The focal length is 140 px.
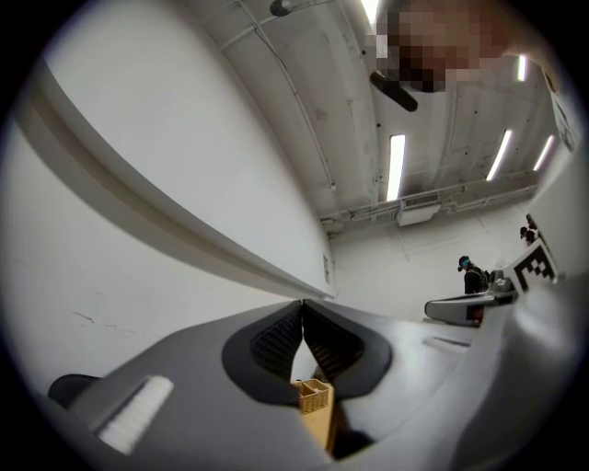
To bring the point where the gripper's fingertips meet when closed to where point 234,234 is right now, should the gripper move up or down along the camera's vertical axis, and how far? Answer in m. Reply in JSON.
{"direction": "up", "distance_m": 0.050}

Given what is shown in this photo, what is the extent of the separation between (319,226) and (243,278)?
218.7 centimetres

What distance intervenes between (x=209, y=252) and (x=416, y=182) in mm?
3828

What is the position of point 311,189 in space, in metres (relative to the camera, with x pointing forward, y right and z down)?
(2.275, 0.260, -0.739)

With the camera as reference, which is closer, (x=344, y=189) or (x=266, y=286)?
(x=266, y=286)

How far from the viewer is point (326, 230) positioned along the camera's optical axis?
3454 mm

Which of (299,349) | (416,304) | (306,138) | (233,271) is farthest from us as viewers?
(416,304)

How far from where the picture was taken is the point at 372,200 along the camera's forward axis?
2.633 m

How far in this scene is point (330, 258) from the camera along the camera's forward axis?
10.433ft

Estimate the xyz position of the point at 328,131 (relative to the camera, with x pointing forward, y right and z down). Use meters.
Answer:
(1.699, 0.458, -1.474)

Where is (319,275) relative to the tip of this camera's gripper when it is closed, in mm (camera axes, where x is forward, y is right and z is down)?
(1914, 349, 582)

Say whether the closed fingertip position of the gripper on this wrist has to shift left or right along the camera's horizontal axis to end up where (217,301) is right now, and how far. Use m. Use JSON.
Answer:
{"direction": "left", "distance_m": 0.431}

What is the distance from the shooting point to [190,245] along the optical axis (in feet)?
1.914

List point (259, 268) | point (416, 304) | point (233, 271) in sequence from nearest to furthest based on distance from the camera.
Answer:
point (233, 271)
point (259, 268)
point (416, 304)

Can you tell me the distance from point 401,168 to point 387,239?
1959mm

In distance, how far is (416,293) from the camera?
2225 mm

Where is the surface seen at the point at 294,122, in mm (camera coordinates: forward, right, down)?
(1458, -15, -1383)

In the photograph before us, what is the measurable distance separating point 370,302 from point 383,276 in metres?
0.638

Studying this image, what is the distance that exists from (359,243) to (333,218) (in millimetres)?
990

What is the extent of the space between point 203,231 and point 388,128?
8.982 ft

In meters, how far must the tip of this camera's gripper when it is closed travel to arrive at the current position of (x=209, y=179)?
0.710

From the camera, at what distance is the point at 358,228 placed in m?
3.512

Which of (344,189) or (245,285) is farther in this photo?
(344,189)

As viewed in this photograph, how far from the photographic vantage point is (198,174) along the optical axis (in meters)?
0.526

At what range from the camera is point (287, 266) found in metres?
1.143

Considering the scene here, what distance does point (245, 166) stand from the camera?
0.883 metres

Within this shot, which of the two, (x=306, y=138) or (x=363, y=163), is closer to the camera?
(x=306, y=138)
